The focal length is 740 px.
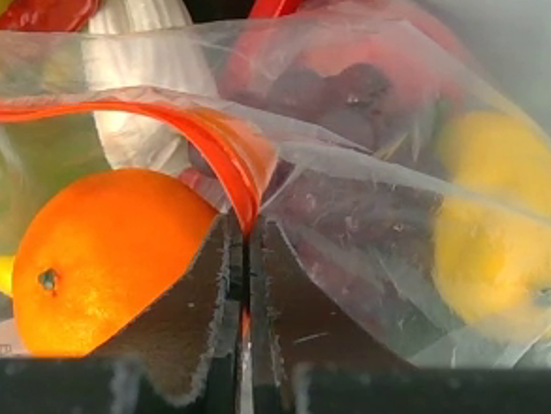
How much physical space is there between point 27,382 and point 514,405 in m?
0.023

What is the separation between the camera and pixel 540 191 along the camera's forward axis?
0.917 feet

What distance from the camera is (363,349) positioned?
0.280 ft

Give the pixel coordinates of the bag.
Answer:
(397, 160)

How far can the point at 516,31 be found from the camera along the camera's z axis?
326mm

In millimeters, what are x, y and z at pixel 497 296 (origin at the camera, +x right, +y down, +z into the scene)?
(74, 29, 251)

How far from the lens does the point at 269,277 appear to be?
10.9cm

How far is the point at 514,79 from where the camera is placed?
0.330 m

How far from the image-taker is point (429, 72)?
297mm

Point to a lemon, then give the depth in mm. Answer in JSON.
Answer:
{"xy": [501, 234], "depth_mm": 252}

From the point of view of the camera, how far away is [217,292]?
104 mm

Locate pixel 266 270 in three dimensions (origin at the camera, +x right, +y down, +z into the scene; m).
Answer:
(-0.002, 0.009, 0.113)

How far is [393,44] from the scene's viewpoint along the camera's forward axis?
0.296 m
